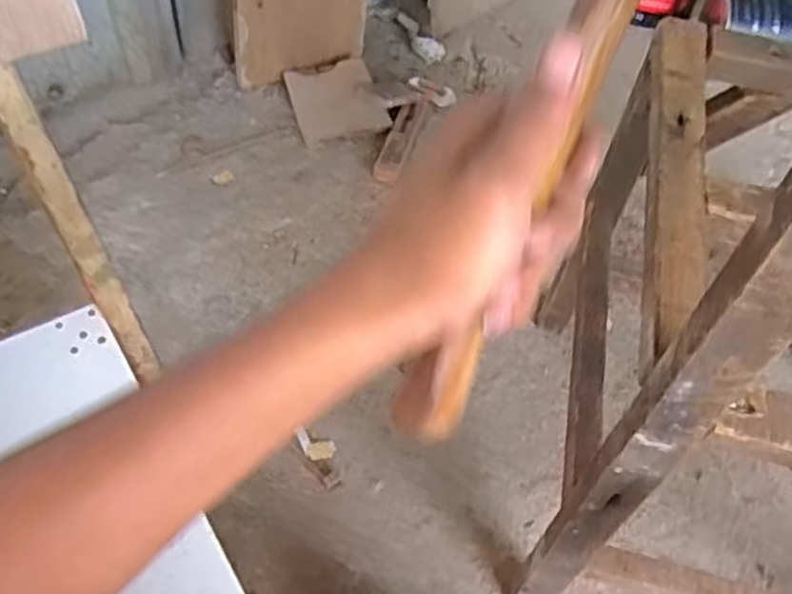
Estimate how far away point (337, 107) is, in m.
0.94
